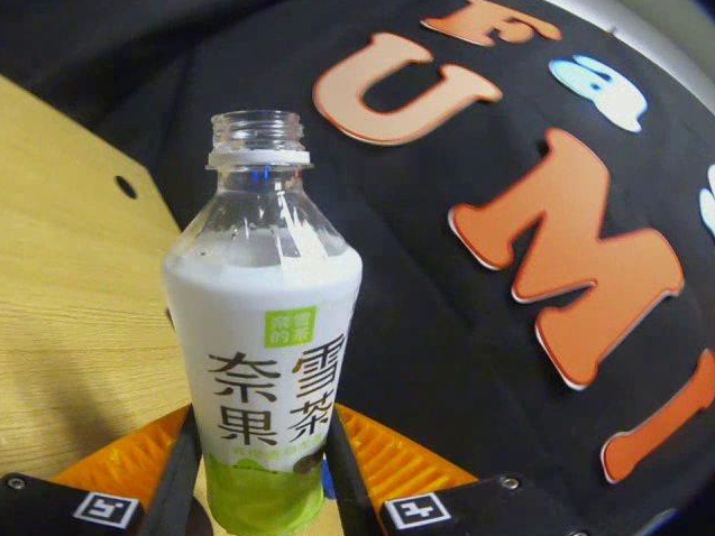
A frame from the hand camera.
Depth to the spot at pixel (104, 431), please. Report lengths in mm. Answer in JSON. Answer: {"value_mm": 179}
How far back from the lens is the spot at pixel (394, 192), in mm? Answer in JSON. Answer: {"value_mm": 527}
farther from camera: the spot at pixel (166, 339) than the spot at pixel (397, 74)? Answer in JSON. Answer: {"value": false}
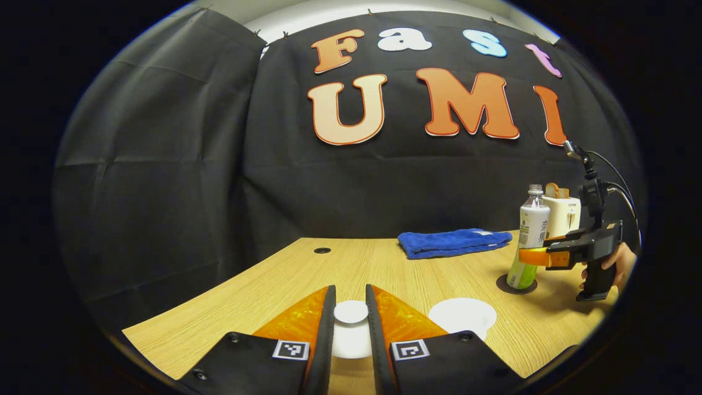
Depth to the spot at pixel (185, 229), please. Report lengths in mm. Answer in JSON. Answer: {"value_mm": 426}
How far back from the lens is the spot at pixel (431, 146), in mm? Answer in JSON. Answer: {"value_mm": 642}
farther from camera: the spot at pixel (249, 67) than the spot at pixel (337, 280)? Answer in JSON. Answer: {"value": true}
